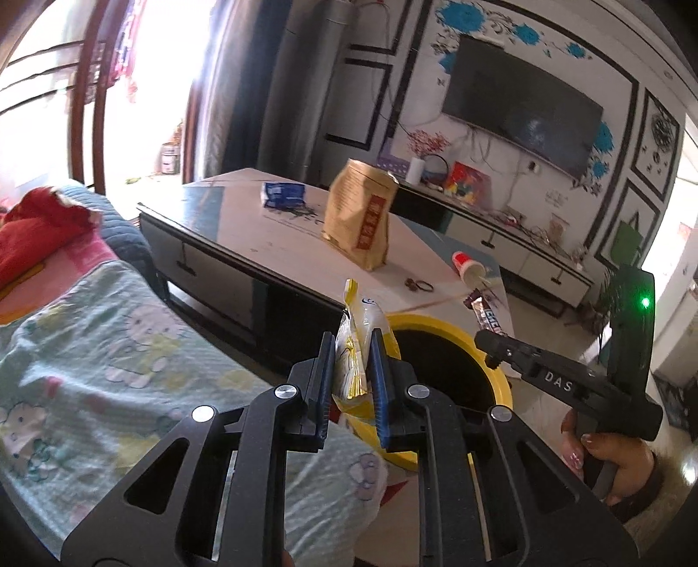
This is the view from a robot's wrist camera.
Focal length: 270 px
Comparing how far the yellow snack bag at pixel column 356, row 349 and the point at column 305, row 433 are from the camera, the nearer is the point at column 305, row 433.
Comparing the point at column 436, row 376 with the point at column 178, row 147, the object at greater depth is the point at column 178, row 147.
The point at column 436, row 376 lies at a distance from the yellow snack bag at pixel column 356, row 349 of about 41.6 centimetres.
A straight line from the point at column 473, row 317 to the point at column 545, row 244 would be 158.1 centimetres long.
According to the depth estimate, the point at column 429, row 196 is 170.6 centimetres from the camera.
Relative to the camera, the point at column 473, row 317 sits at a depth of 64.3 centimetres.
